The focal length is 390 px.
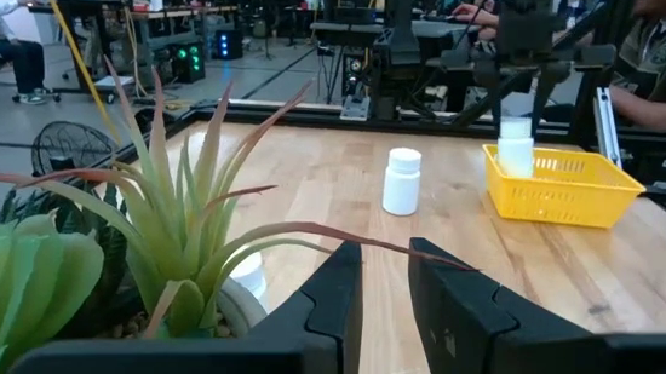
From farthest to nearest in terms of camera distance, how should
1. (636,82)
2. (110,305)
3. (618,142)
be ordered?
(636,82), (618,142), (110,305)

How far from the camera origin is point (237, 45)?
13.908 ft

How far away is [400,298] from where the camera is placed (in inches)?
12.60

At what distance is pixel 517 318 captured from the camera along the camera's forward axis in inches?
2.39

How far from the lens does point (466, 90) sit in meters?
1.168

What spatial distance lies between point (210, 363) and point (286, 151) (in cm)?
60.8

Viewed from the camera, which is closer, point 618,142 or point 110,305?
point 110,305

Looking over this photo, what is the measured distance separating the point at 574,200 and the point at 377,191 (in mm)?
228

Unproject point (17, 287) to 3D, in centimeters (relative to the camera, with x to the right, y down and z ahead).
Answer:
(-7.6, 2.4, 9.6)

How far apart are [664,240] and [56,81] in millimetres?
4925

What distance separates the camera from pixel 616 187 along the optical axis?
0.411 metres

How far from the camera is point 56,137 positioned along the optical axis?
1.974 m

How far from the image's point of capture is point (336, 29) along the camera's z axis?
4.780 ft

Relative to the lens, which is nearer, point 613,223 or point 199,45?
point 613,223

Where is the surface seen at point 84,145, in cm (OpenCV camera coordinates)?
(-121.3, -20.1, 193.5)

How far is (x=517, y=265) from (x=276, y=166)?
1.152 feet

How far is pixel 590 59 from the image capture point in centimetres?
41.5

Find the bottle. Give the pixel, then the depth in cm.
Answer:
[515,151], 46.8 cm
